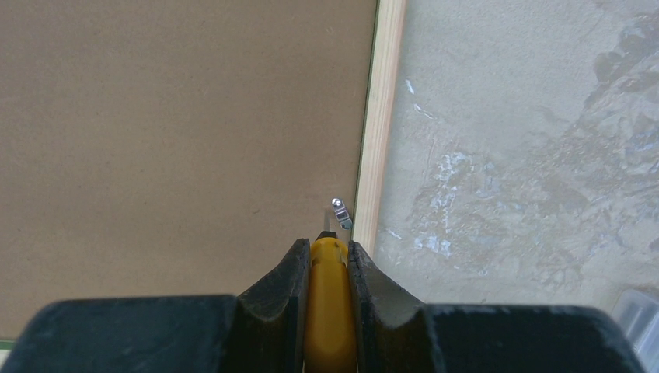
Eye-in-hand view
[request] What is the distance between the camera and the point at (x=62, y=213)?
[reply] approx. 21.3cm
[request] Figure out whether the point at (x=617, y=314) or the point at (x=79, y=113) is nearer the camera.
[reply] the point at (x=79, y=113)
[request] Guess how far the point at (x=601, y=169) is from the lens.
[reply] approx. 23.1cm
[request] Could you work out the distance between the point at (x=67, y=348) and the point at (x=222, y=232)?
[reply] approx. 19.5cm
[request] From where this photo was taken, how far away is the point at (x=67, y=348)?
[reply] approx. 3.1cm
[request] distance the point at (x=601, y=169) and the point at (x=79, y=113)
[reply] approx. 34.0cm
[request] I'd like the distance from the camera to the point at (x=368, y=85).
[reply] approx. 20.0cm
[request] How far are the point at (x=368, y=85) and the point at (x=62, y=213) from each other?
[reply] approx. 20.9cm
